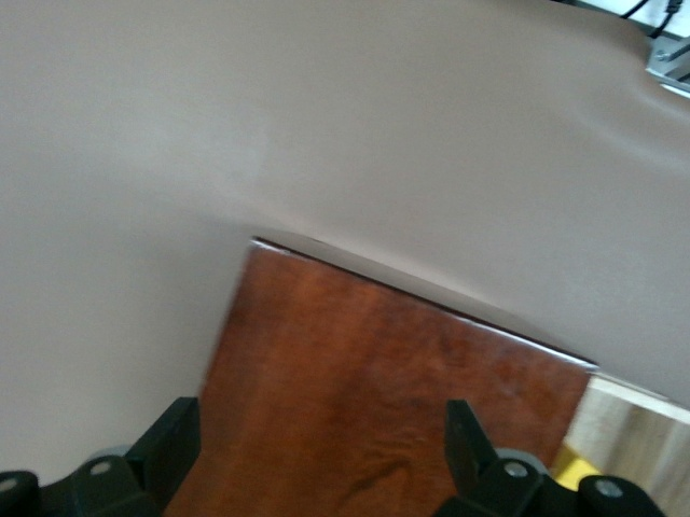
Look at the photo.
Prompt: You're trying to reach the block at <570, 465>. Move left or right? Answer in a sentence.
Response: The side of the gripper that the block at <570, 465> is on is the right.

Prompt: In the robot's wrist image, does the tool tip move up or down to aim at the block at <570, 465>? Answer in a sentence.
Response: In image space, the end effector points at the block at <570, 465> after moving down.

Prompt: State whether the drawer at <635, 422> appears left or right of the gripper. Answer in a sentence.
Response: The drawer at <635, 422> is positioned to the gripper's right.

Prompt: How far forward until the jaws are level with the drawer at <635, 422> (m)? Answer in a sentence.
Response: The approach depth from the fingertips to the drawer at <635, 422> is about 0.208 meters.

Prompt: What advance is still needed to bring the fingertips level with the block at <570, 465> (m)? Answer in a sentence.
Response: The remaining forward travel before the fingers are even with the block at <570, 465> is 0.185 meters.

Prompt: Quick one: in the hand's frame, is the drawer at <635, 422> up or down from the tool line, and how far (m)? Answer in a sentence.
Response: In the eye-in-hand camera, the up/down gap between the gripper's aim and the drawer at <635, 422> is 0.103 meters down.

